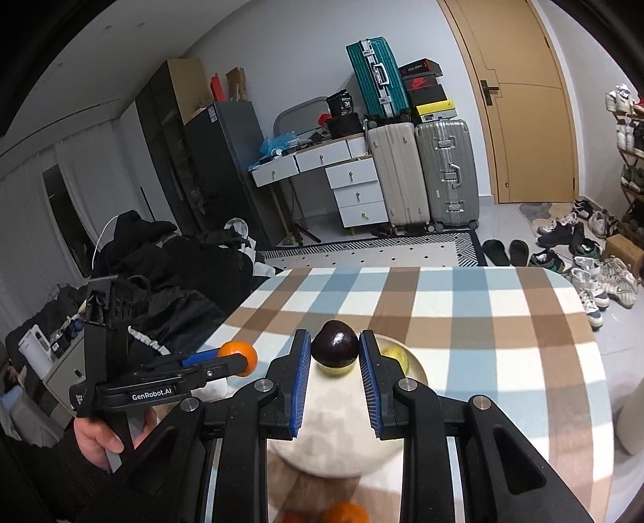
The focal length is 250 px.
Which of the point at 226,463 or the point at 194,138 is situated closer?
the point at 226,463

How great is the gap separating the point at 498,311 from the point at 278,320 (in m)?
0.391

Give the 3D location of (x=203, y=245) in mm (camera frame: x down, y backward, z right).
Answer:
(-118, -779, -460)

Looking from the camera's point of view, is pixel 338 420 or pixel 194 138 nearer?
pixel 338 420

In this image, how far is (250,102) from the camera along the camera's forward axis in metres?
1.825

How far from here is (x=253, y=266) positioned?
88.0 centimetres

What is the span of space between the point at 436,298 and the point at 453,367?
144 millimetres

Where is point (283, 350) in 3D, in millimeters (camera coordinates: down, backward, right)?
(118, -391, -84)

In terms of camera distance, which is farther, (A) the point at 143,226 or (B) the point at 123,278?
(A) the point at 143,226

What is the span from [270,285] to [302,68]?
6.791ft

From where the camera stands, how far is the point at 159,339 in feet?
1.895

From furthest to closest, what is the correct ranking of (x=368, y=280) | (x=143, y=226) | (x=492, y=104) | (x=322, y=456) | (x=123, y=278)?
1. (x=492, y=104)
2. (x=143, y=226)
3. (x=123, y=278)
4. (x=368, y=280)
5. (x=322, y=456)

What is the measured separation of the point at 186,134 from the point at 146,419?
7.978ft

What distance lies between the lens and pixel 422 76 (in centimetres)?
114.2

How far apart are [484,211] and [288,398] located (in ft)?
6.901

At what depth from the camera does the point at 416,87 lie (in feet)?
3.927

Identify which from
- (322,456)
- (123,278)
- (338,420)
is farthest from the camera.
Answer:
(123,278)

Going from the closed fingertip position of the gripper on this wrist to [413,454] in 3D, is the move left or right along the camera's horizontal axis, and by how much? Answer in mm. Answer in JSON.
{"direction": "right", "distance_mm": 20}

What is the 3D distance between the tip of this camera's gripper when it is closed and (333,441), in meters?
0.179

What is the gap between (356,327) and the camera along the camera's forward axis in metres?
0.393

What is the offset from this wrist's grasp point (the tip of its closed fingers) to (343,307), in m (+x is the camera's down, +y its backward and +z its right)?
(0.016, -0.315, 0.016)

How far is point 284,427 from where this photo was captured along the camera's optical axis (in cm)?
6.5

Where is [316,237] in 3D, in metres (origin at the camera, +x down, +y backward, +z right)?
(-0.349, -2.064, -0.142)

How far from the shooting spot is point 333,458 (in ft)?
0.699

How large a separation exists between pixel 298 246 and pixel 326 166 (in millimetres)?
720

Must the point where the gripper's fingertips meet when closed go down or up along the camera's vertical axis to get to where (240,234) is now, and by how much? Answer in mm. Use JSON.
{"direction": "up", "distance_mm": 232}

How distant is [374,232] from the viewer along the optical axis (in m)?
1.819
